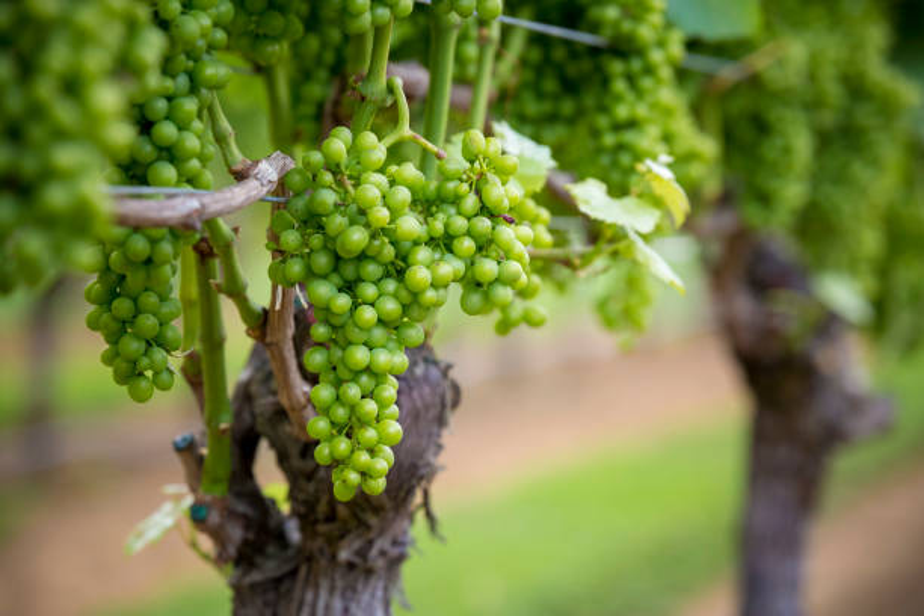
The true width of the vine stem at (215,381) is 1.1 cm.
Seen from the camera, the yellow-green leaf at (668,190) lies at a depth of 56.2 cm.
